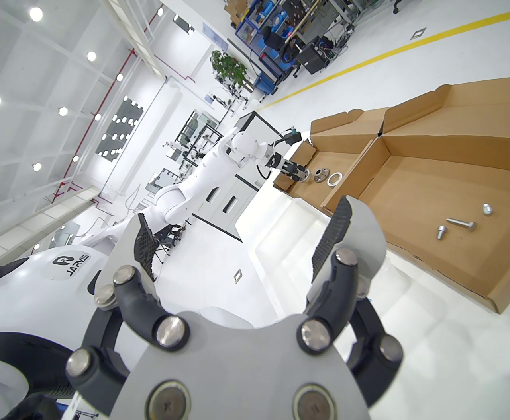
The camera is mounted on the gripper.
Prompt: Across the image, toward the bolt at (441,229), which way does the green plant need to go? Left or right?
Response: right

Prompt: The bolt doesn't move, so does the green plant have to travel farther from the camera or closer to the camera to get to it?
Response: closer

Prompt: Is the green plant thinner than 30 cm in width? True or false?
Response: false

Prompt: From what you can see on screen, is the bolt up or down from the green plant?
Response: down

